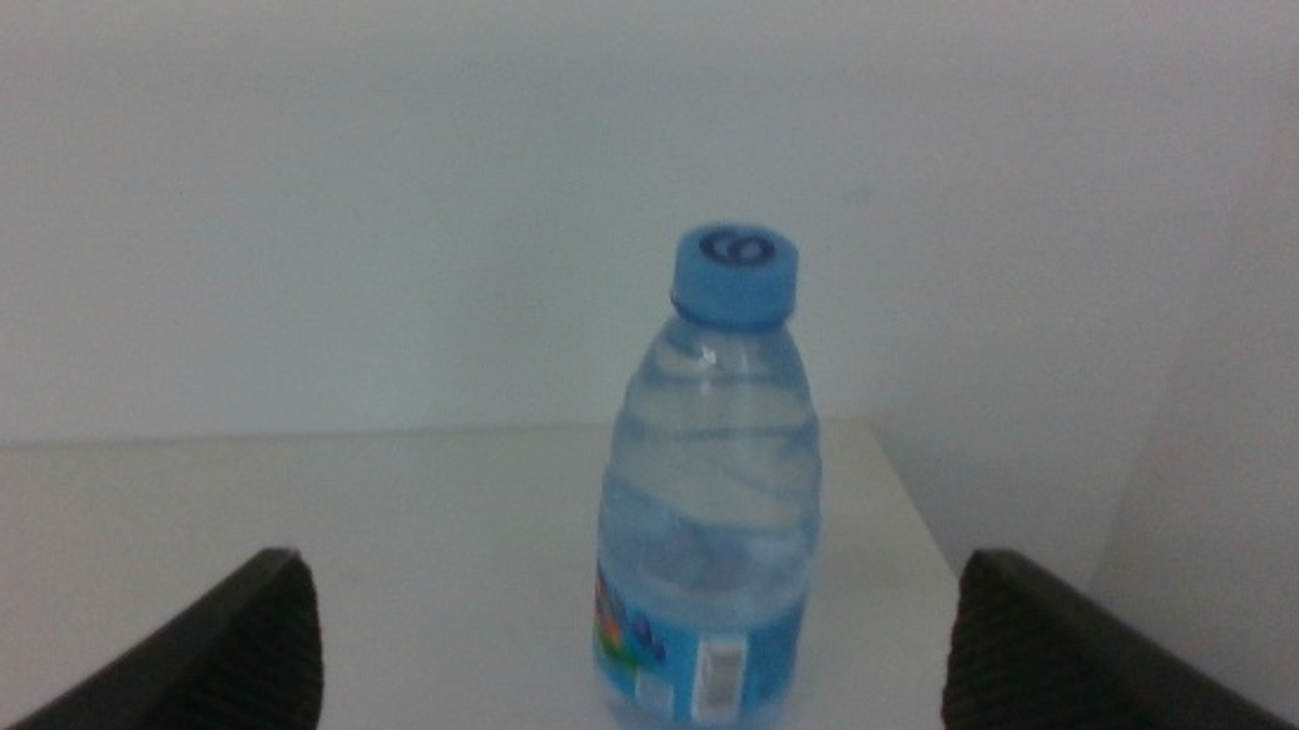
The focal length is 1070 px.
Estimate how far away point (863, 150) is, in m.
0.428
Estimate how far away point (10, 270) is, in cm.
40.7
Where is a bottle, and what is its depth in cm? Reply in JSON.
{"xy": [709, 499], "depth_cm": 29.0}
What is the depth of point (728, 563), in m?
0.297
